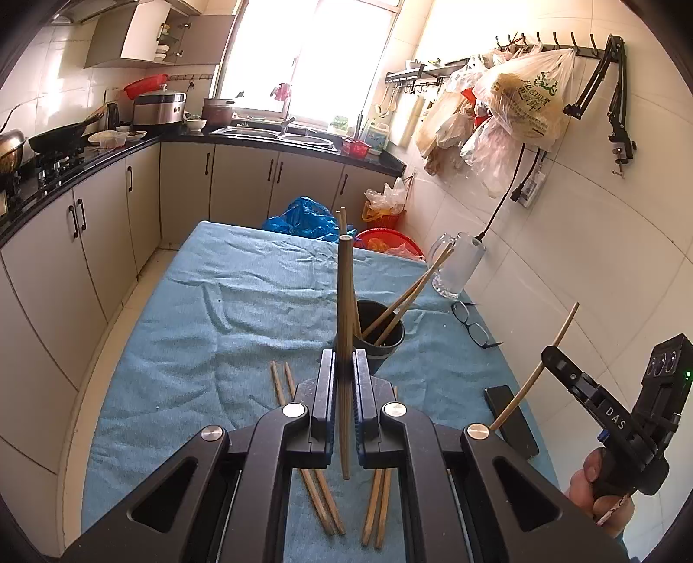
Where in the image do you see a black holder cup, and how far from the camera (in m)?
[385, 331], 0.345 m

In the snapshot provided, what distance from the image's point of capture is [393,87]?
144.1 cm

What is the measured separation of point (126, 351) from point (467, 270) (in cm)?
69.1

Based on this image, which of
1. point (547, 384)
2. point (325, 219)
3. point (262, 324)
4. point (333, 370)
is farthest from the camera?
point (325, 219)

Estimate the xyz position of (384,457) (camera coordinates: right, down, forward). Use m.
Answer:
(0.012, 0.049, 0.066)

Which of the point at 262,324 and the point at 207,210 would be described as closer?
the point at 262,324

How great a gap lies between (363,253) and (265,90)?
170.7cm

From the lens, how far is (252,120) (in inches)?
60.80

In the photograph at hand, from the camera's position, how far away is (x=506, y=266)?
2.238 feet

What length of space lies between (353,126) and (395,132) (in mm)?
399

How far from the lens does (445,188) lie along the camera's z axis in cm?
102.2

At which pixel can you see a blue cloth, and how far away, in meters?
[195, 329], 0.346 meters

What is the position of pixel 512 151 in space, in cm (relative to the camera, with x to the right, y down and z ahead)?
(51.0, -41.8, 61.3)

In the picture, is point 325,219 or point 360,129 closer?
point 325,219

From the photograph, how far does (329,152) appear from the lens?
1.332 meters

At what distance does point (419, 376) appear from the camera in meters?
0.411

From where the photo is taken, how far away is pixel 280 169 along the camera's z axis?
1.332 m

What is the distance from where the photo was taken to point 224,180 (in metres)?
1.310

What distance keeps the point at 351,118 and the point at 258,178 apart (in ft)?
3.041
